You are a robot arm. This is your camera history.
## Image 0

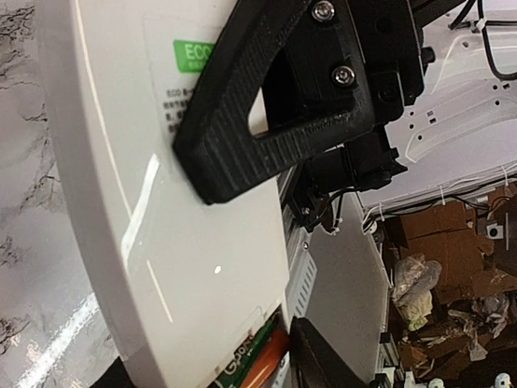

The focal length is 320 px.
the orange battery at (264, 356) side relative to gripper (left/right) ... right
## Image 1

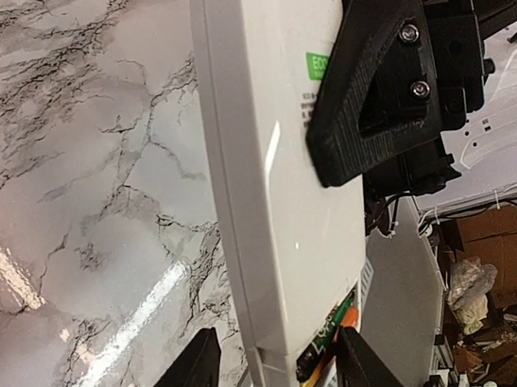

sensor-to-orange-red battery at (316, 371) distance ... 8.1 centimetres
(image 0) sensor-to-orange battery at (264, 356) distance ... 7.8 centimetres
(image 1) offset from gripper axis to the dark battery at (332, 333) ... right 1.7 centimetres; up 0.8 centimetres
